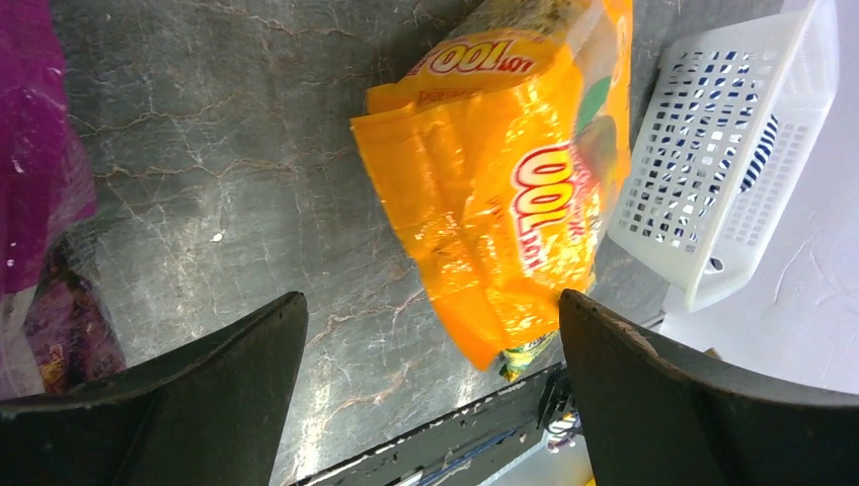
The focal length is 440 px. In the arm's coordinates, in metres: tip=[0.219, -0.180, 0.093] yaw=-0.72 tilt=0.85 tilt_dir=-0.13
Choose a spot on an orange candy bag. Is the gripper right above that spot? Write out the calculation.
Orange candy bag: pixel (493, 137)
Spot straight below the gripper: (305, 226)
Offset right in the image ≈ 0.031 m
Offset up in the image ≈ 0.050 m
Image right, in the arm's axes = (cos(yaw), sin(yaw)) = (cos(-0.72), sin(-0.72)) = (0.752, -0.659)
Image up, in the arm's axes = (-sin(yaw), cos(yaw)) = (0.659, 0.752)
Move = offset right × image right + offset up × image up = 0.031 × (0.752, -0.659) + 0.050 × (0.659, 0.752) = (0.056, 0.017) m
Goal = tip + move = (0.219, -0.180) + (0.056, 0.017) = (0.275, -0.163) m
Length of the move = √(0.056² + 0.017²) = 0.059 m
Lined up (within 0.02 m)? 0.059 ≥ 0.02, so no
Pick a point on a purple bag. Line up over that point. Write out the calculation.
Purple bag: pixel (49, 346)
Spot straight below the gripper: (305, 226)
Offset right in the image ≈ -0.096 m
Offset up in the image ≈ 0.009 m (measured in the arm's xy plane; from this camera angle, the point appears below the landing spot)
Image right, in the arm's axes = (cos(yaw), sin(yaw)) = (cos(-0.72), sin(-0.72)) = (0.752, -0.659)
Image up, in the arm's axes = (-sin(yaw), cos(yaw)) = (0.659, 0.752)
Move = offset right × image right + offset up × image up = -0.096 × (0.752, -0.659) + 0.009 × (0.659, 0.752) = (-0.066, 0.070) m
Goal = tip + move = (0.219, -0.180) + (-0.066, 0.070) = (0.153, -0.110) m
Length of the move = √((-0.066)² + 0.070²) = 0.096 m
Already lined up (within 0.02 m)? 0.096 ≥ 0.02, so no
